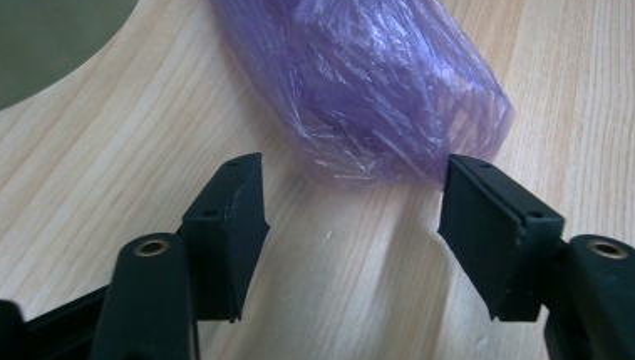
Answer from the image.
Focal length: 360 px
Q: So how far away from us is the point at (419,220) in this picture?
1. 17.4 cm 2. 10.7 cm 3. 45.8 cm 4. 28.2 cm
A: 2.
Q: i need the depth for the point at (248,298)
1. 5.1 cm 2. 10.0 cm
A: 2.
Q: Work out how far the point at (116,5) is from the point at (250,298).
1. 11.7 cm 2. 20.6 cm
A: 1.
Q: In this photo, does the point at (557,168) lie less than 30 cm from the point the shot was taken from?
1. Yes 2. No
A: 1.
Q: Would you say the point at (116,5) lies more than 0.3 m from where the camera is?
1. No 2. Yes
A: 1.
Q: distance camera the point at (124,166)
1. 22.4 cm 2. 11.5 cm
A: 2.
